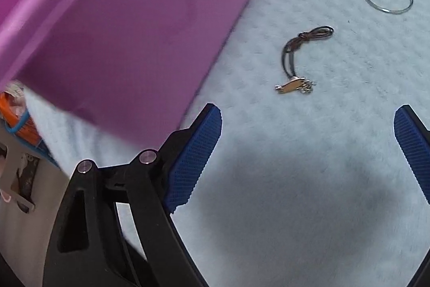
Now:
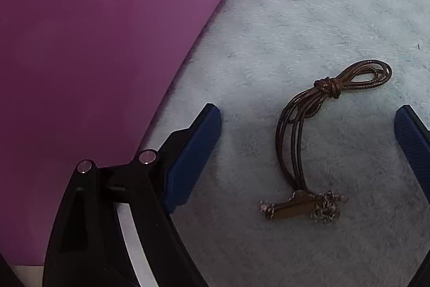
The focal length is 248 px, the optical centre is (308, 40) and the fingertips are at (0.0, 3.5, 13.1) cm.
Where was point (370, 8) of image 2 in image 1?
[324, 5]
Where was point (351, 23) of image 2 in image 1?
[314, 12]
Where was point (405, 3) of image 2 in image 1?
[344, 1]
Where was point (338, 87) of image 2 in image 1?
[309, 36]
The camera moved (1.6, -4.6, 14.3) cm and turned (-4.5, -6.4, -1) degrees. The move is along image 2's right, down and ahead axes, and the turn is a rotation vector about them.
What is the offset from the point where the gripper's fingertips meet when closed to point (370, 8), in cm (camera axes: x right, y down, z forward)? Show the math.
Same point in image 1: (324, 5)
Lens distortion: small
Without the rotation = (324, 5) rotated by (4.5, 6.4, 1) degrees = (353, -15)
Disparity in y = -15 − 8 = -23 px
Pixels from centre = -15 − 40 = -55 px
Depth = (focal length × move down − pixels from centre × move ahead) / disparity = (248 × (-4.6) − (-55) × 14.3) / (-23) = (-1140.8 − (-786.5)) / (-23) = -354.3 / (-23) = 15.4 cm
Right of the camera ≈ 4.0 cm
Down from the camera ≈ -2.0 cm
Offset = (right, down, depth) − fingertips = (4.0, -2.0, 15.4) − (0.0, 3.5, 13.1) = (4.0, -5.5, 2.3) cm
Between the fingers? no
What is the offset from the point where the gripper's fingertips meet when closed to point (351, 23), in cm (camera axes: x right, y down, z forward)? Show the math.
Same point in image 1: (314, 12)
Lens distortion: small
Without the rotation = (314, 12) rotated by (4.5, 6.4, 1) degrees = (343, -8)
Disparity in y = -8 − 23 = -31 px
Pixels from centre = -8 − 40 = -48 px
Depth = (focal length × move down − pixels from centre × move ahead) / disparity = (248 × (-4.6) − (-48) × 14.3) / (-31) = (-1140.8 − (-686.4)) / (-31) = -454.4 / (-31) = 14.7 cm
Right of the camera = (x − centre x) × depth / focal length = (351 − 308) × 14.7 / 248 = 2.5 cm
Down from the camera = (y − centre y) × depth / focal length = (23 − 40) × 14.7 / 248 = -1.0 cm
Offset = (right, down, depth) − fingertips = (2.5, -1.0, 14.7) − (0.0, 3.5, 13.1) = (2.5, -4.5, 1.6) cm
Between the fingers? no
